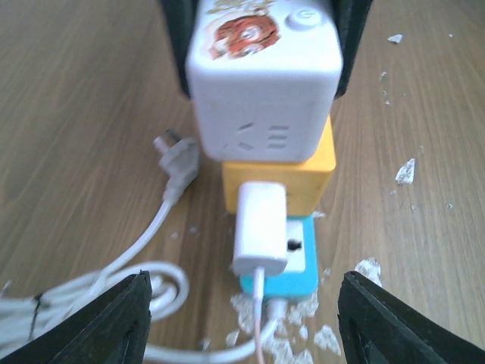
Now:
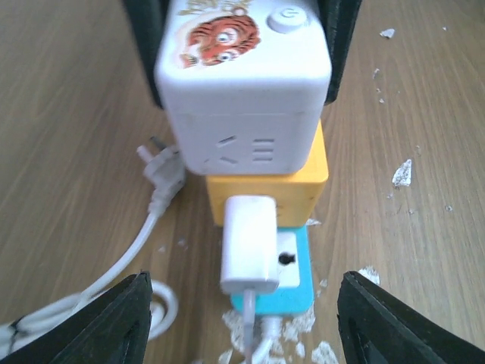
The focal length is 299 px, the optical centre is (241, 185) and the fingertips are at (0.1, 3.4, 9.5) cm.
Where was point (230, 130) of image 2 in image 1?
[249, 117]
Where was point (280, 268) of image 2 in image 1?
[288, 254]
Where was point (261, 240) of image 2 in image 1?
[271, 223]
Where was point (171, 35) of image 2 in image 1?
[201, 30]
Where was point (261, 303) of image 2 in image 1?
[268, 285]
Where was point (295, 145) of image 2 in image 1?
[307, 134]
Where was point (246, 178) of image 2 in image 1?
[260, 165]
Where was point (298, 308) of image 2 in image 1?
[303, 291]
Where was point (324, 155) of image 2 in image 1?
[332, 147]
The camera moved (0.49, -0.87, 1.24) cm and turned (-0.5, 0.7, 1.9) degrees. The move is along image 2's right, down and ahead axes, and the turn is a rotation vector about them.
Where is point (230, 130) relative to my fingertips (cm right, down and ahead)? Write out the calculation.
Same point in image 1: (249, 117)
Lens distortion: small
Without the rotation = (249, 117) rotated by (0.5, -0.7, -1.9) degrees = (243, 114)
Shift in y = 114 - 130 = -16 px
Pixels from centre = 114 - 185 = -71 px
Depth = (focal length * move down - pixels from centre * move ahead) / shift = (299 * (-0.87) - (-71) * 1.24) / (-16) = (-260.13 - (-88.04)) / (-16) = -172.09 / (-16) = 10.8 cm
Right of the camera = (x - centre x) * depth / focal length = (230 - 241) * 10.8 / 299 = -0.4 cm
Down from the camera = (y - centre y) * depth / focal length = (130 - 185) * 10.8 / 299 = -2.0 cm
From the fingertips = (right, down, depth) - fingertips = (-0.4, -2.0, 10.8) - (0.1, 3.4, 9.5) = (-0.5, -5.4, 1.3) cm
Between the fingers? no
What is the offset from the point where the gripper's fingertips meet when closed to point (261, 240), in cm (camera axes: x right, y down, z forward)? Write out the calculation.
Same point in image 1: (271, 223)
Lens distortion: small
Without the rotation = (271, 223) rotated by (0.5, -0.7, -1.9) degrees = (268, 219)
Shift in y = 219 - 240 = -21 px
Pixels from centre = 219 - 185 = 34 px
Depth = (focal length * move down - pixels from centre * move ahead) / shift = (299 * (-0.87) - 34 * 1.24) / (-21) = (-260.13 - 42.16) / (-21) = -302.29 / (-21) = 14.4 cm
Right of the camera = (x - centre x) * depth / focal length = (261 - 241) * 14.4 / 299 = 1.0 cm
Down from the camera = (y - centre y) * depth / focal length = (240 - 185) * 14.4 / 299 = 2.6 cm
From the fingertips = (right, down, depth) - fingertips = (1.0, 2.6, 14.4) - (0.1, 3.4, 9.5) = (0.9, -0.8, 4.9) cm
Between the fingers? no
